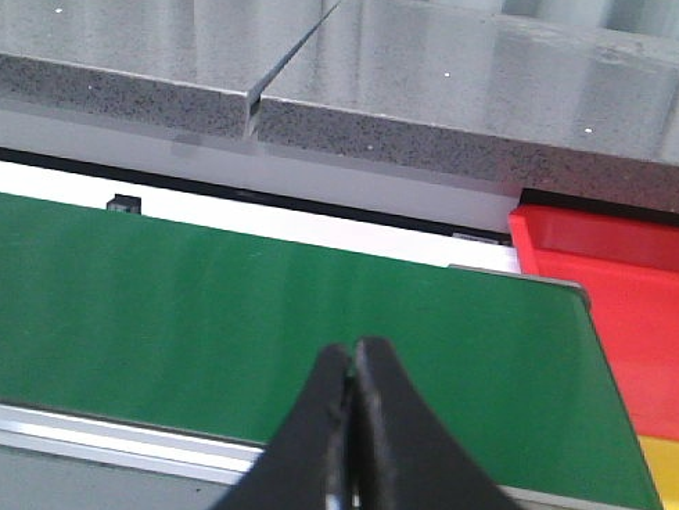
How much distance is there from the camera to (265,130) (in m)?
0.523

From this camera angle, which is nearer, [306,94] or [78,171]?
[306,94]

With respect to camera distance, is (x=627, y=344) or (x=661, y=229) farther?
(x=661, y=229)

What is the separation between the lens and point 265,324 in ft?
1.009

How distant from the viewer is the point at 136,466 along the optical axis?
0.256 m

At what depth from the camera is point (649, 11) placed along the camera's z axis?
1012 millimetres

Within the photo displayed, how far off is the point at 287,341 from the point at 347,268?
0.228 feet

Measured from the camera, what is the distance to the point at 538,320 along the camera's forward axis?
0.336 metres

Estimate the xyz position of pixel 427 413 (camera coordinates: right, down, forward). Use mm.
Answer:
(12, 21, 92)

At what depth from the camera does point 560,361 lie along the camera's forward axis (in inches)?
12.21

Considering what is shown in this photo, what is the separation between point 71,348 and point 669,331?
37.9 centimetres

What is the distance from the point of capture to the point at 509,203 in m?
0.531

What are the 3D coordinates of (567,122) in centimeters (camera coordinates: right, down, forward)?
(18.5, -10.7, 54.3)

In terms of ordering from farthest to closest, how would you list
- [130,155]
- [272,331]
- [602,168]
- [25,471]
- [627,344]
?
[130,155], [602,168], [627,344], [272,331], [25,471]

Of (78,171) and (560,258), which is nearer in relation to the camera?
(560,258)

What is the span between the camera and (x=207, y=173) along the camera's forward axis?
566 millimetres

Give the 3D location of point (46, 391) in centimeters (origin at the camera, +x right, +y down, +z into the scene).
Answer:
(-10.8, 5.0, 25.9)

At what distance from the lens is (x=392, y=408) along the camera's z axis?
92 mm

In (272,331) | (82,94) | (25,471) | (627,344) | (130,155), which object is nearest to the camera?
(25,471)

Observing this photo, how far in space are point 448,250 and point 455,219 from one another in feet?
0.117

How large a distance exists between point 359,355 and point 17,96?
0.519 meters

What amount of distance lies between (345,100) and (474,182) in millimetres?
119

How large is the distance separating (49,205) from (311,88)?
0.237 meters
